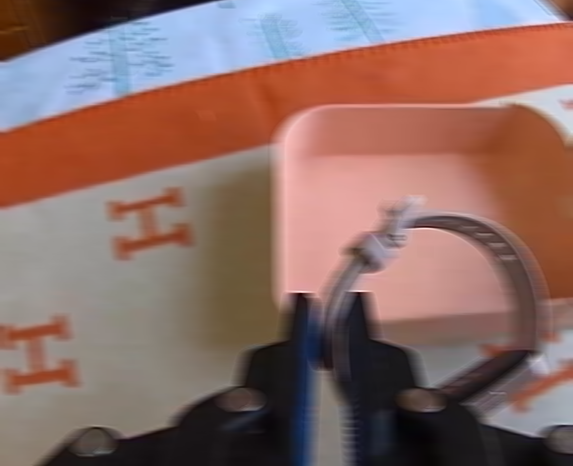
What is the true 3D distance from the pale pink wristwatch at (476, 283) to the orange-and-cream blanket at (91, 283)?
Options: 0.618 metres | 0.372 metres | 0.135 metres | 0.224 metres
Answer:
0.224 metres
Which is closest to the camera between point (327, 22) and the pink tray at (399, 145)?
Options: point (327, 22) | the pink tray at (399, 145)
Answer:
the pink tray at (399, 145)
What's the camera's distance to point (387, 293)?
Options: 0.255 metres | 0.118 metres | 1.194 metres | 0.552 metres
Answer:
0.255 metres
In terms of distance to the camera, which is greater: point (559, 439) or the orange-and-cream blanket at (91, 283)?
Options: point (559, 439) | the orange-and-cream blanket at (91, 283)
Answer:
the orange-and-cream blanket at (91, 283)
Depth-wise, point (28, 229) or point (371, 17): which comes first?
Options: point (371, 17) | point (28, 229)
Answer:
point (28, 229)
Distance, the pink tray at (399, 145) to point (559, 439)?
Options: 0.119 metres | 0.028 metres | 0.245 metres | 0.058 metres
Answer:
0.245 metres
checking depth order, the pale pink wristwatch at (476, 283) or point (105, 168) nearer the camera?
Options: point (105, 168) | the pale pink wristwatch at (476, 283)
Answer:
the pale pink wristwatch at (476, 283)
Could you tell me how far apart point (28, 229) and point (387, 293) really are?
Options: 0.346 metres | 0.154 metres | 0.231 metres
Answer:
0.231 metres
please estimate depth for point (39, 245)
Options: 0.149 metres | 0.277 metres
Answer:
0.277 metres
